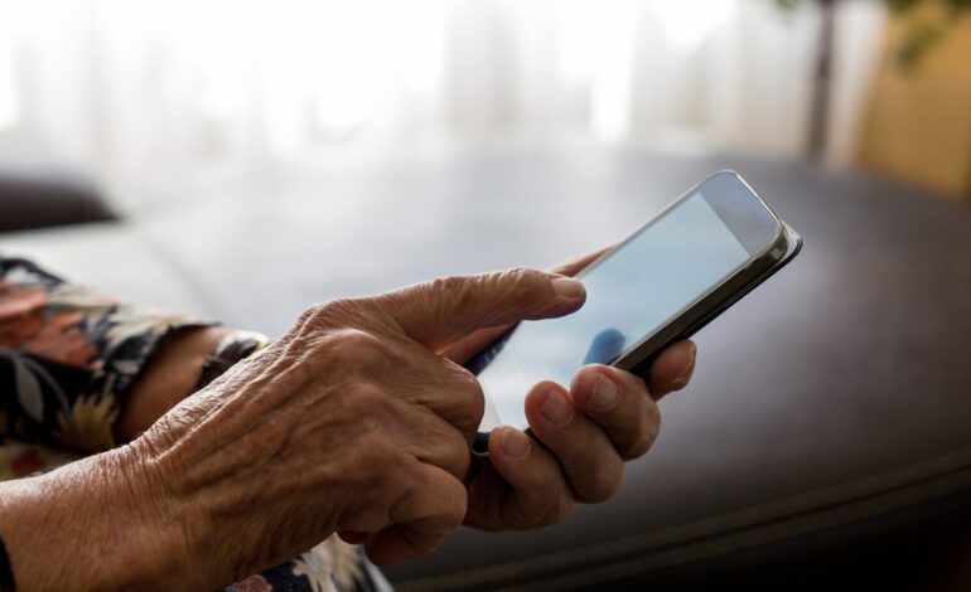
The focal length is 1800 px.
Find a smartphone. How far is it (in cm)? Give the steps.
Position in the image: (642, 295)
Edges: (473, 446), (771, 209)
Apparent size = sqrt((771 - 473)^2 + (446 - 209)^2) = 381 px
Real size: about 12.3 cm
Depth = focal length * real size / apparent size = 1800 * 12.3 / 381 = 58.1 cm
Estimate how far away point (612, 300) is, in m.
0.589
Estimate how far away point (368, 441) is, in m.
0.524
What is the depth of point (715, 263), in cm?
56.1
